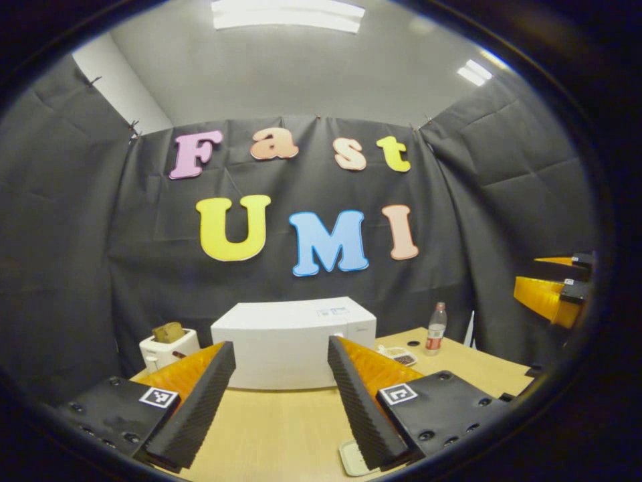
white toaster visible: yes
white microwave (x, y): (291, 328)
